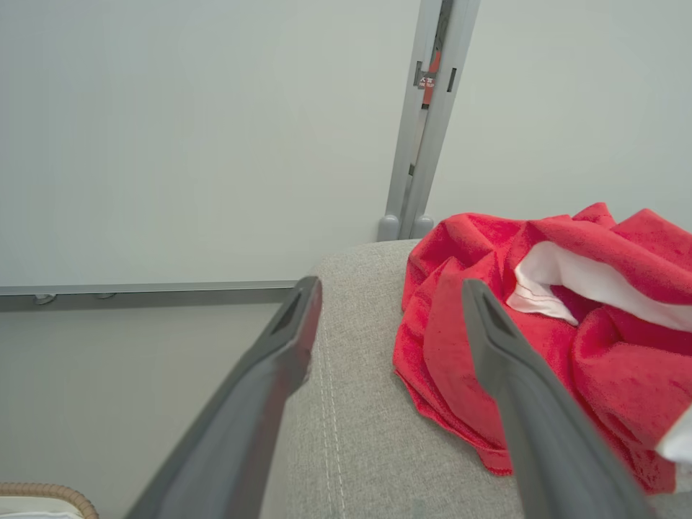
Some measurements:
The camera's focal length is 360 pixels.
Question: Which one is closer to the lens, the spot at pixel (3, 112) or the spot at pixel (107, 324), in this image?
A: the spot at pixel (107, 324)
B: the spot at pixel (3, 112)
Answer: B

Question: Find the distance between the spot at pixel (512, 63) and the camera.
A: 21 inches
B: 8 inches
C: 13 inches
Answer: A

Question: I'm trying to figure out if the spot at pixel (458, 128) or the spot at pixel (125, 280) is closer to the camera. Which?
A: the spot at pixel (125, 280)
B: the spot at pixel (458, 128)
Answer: B

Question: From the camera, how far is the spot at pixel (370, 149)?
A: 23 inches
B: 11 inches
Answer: A

